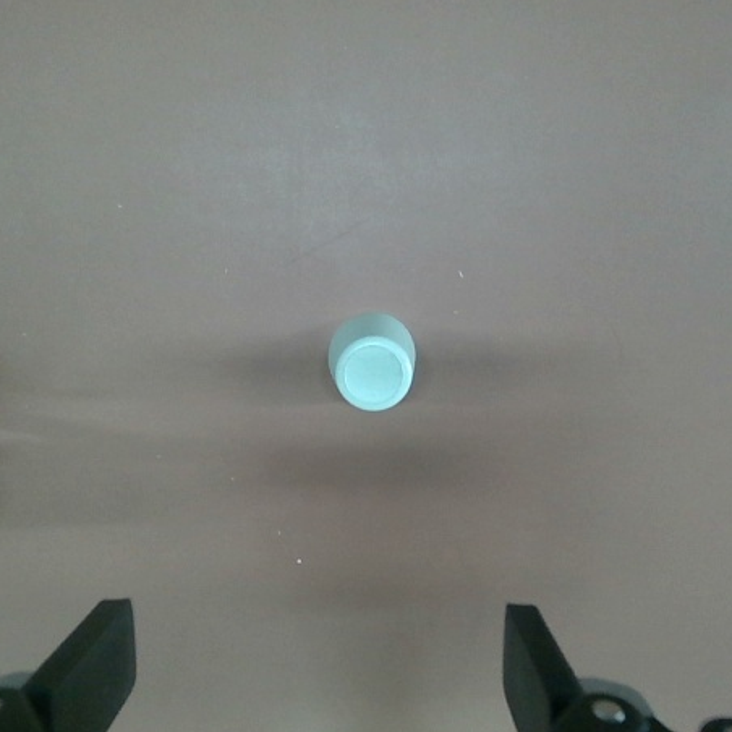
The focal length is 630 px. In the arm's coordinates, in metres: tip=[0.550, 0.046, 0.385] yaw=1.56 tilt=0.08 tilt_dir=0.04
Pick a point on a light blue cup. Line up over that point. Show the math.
Light blue cup: pixel (371, 355)
Spot straight below the gripper: (346, 391)
Error right in the image ≈ 0.019 m
Error up in the image ≈ 0.026 m
Image right, in the arm's axes = (cos(yaw), sin(yaw)) = (cos(1.56), sin(1.56)) = (0.011, 1.000)
Image up, in the arm's axes = (-sin(yaw), cos(yaw)) = (-1.000, 0.011)
Move = error right * image right + error up * image up = 0.019 * (0.011, 1.000) + 0.026 * (-1.000, 0.011) = (-0.026, 0.019) m
Goal = tip + move = (0.550, 0.046) + (-0.026, 0.019) = (0.524, 0.065) m
Distance to move = sqrt((-0.026)^2 + 0.019^2) = 0.032 m
Lined up before the move (within 0.02 m)? 0.032 >= 0.02, so no
